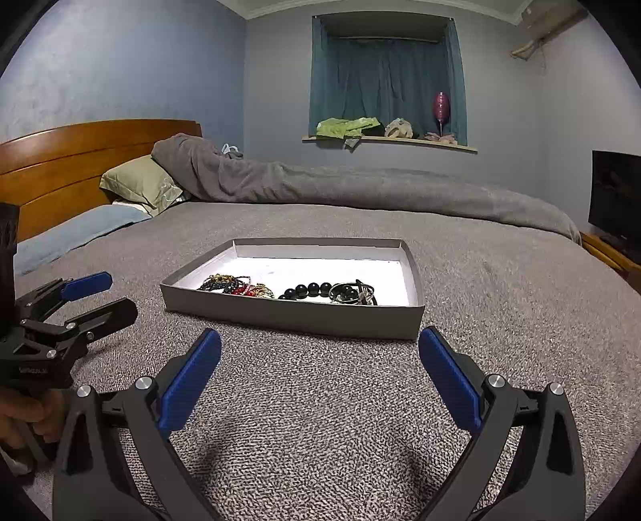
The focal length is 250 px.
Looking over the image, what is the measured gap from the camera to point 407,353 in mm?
192

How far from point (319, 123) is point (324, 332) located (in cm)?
226.7

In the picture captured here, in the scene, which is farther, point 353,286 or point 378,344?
point 353,286

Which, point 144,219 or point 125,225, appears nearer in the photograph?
point 125,225

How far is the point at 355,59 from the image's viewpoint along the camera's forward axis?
2116 millimetres

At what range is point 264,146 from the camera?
7.427 feet

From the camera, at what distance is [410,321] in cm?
19.6

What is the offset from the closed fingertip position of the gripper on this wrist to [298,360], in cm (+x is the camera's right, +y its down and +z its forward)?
(-1.7, 4.3, 6.2)

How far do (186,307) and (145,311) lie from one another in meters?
0.075

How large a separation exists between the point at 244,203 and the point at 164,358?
81.5 cm

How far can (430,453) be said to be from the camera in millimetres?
102

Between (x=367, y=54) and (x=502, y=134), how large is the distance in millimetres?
1745

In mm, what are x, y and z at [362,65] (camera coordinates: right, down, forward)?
(520, -2274, 2128)

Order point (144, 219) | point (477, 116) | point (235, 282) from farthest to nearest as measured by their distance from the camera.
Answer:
point (477, 116), point (144, 219), point (235, 282)

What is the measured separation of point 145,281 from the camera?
33.9cm

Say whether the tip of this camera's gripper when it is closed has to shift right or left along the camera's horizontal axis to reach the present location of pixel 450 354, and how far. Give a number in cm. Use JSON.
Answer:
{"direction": "right", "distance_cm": 5.1}

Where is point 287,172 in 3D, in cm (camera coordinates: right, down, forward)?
(-11.7, -36.1, 93.5)

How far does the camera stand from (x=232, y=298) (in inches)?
8.92

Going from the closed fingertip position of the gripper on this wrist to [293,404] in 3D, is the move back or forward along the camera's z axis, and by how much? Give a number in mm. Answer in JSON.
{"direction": "forward", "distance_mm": 20}

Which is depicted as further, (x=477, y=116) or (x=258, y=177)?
(x=477, y=116)

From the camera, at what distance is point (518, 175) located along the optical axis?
1630 mm

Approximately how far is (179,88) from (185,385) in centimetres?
210.6

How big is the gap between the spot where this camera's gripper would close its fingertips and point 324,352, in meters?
0.082

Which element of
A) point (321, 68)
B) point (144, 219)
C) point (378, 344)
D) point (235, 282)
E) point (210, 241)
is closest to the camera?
point (378, 344)

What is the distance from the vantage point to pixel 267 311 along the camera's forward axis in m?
0.223

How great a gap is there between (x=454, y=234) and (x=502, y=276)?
22.5 cm

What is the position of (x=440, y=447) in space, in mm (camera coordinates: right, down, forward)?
(75, 112, 105)
